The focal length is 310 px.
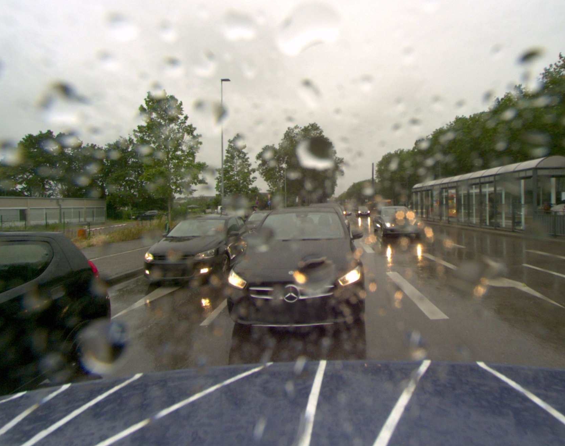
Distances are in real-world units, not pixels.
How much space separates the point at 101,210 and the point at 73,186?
27.9 ft

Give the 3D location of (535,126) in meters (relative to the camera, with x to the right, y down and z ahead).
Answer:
(28.82, -10.87, 30.65)

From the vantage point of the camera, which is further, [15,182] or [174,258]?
[15,182]

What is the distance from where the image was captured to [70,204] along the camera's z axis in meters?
52.4

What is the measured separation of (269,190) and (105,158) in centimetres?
3362

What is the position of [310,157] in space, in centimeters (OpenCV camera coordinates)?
(557, -1205, 5589)

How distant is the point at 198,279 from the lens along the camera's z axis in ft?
21.2

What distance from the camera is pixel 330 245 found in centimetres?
571

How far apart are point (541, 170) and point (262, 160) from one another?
5847cm

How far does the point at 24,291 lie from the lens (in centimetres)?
303

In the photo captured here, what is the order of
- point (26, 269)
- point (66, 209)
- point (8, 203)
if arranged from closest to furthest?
point (26, 269) → point (8, 203) → point (66, 209)

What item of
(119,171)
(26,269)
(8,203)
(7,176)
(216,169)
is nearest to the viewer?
(26,269)

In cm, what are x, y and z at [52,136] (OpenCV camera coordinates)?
(-4153, -1609, 6256)

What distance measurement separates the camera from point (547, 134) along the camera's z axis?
2878 cm

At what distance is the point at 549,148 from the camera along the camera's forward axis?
34.0 metres

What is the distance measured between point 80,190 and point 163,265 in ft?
222

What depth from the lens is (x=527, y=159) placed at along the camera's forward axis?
3788 centimetres

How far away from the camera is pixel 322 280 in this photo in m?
3.60

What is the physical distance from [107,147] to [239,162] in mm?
41006

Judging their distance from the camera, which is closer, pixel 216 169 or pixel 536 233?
pixel 536 233

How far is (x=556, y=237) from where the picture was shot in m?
9.69

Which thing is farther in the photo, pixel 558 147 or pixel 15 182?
pixel 15 182

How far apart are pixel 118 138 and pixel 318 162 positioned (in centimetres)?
3898
